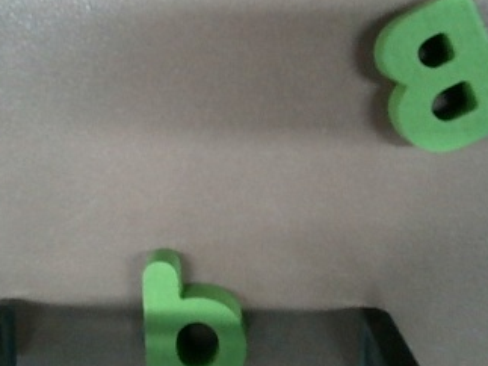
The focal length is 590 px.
How far are you from the small green letter @ (183, 313)? Measure from the fingertips. [centimeters]
Approximately 3.1cm.
